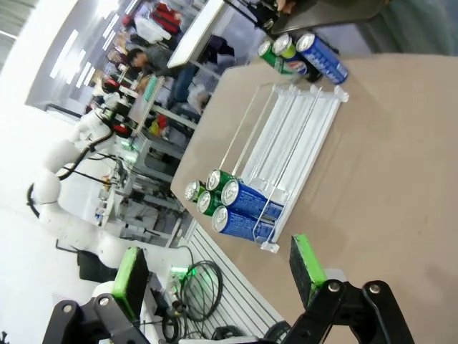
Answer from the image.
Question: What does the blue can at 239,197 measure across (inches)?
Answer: I'd estimate 2.0 inches.

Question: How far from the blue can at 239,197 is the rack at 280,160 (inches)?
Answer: Looks like 7.2 inches.

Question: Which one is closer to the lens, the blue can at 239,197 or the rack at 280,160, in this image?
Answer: Going with the blue can.

